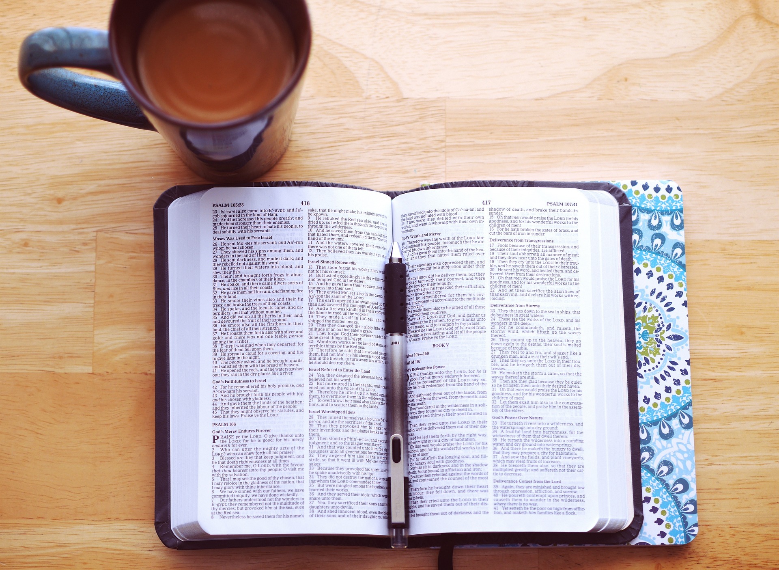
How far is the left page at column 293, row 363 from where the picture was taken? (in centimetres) 34.3 cm
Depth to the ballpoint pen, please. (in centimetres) 34.0 cm
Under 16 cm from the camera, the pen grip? no
